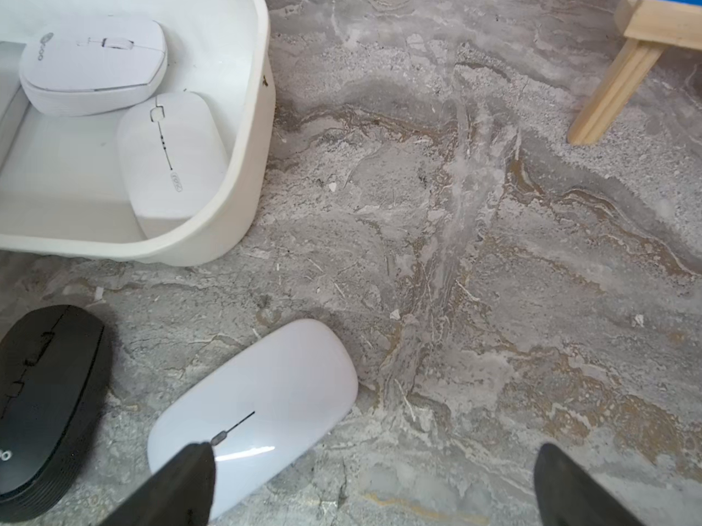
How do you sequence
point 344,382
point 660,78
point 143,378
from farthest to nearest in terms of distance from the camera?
point 660,78 → point 143,378 → point 344,382

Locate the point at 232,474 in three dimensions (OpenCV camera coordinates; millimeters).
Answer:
(-57, 96, 187)

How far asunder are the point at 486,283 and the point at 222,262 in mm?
164

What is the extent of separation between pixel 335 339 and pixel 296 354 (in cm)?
2.3

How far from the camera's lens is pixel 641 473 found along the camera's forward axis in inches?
7.53

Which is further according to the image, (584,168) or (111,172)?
(111,172)

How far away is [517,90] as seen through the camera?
0.25 metres

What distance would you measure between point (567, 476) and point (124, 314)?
0.24 meters

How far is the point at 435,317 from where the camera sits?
21.9 cm

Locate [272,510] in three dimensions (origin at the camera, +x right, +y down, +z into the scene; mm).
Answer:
(-41, 122, 201)

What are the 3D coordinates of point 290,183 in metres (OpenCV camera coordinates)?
(-0.039, -0.050, 0.246)

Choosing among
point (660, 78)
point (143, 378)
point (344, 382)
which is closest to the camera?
point (344, 382)

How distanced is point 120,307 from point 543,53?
32.9 cm

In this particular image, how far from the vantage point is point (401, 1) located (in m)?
0.28

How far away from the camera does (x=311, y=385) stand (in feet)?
0.64

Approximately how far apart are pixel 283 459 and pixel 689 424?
0.22 meters

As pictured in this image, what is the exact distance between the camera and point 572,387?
0.670 feet

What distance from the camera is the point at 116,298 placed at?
0.24 m

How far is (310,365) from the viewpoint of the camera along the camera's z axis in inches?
7.84

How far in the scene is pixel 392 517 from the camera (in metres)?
0.20

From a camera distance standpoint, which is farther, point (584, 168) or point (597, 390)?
point (584, 168)

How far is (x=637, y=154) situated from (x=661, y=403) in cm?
14.8
